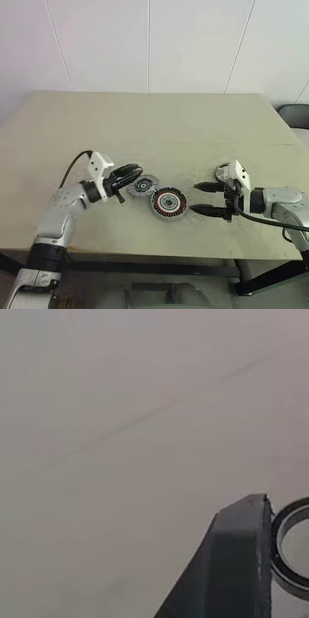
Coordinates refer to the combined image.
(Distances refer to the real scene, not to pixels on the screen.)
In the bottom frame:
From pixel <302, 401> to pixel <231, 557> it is 31.5 centimeters.
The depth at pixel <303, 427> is 34.0 centimeters.
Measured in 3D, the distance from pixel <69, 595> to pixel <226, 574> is 17.2 centimeters.
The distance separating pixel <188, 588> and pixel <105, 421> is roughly 30.7 centimeters.
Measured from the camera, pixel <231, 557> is 7.6 centimeters away.
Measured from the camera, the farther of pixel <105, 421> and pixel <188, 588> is pixel <105, 421>.
